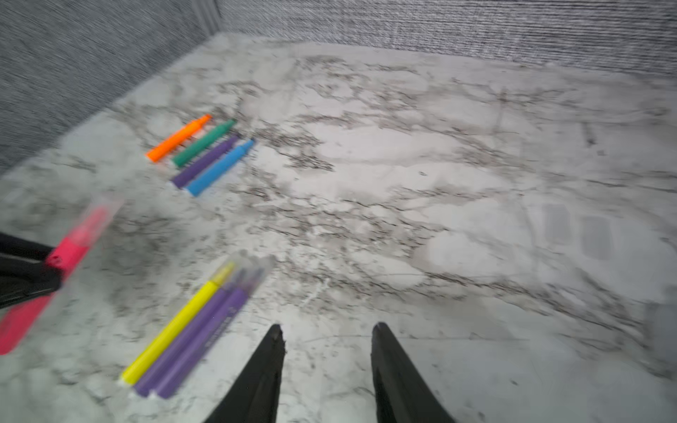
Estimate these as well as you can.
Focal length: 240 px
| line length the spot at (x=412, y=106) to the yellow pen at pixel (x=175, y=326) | 15.5 in. |
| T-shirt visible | NO. |
